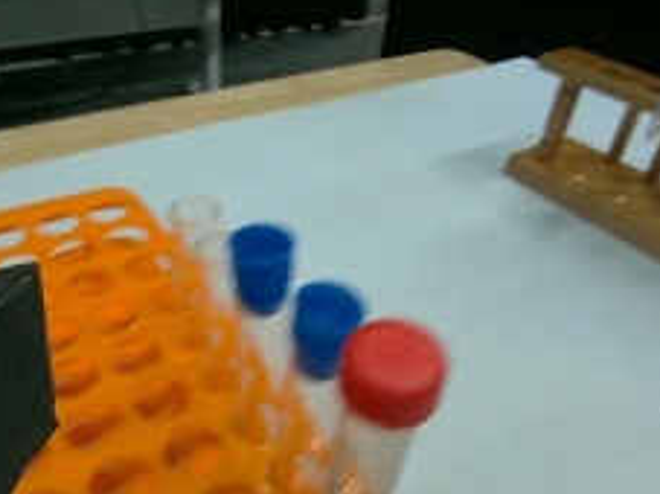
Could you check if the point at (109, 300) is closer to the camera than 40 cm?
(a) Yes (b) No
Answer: (a) Yes
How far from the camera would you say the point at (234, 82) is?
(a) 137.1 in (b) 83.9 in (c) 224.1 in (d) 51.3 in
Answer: (b) 83.9 in
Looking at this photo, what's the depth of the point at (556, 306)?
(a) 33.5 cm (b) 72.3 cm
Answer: (a) 33.5 cm
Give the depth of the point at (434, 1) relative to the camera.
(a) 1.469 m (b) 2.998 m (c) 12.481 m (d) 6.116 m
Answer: (a) 1.469 m
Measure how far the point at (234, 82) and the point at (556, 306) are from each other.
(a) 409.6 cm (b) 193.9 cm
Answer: (b) 193.9 cm
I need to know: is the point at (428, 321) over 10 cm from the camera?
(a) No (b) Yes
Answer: (b) Yes
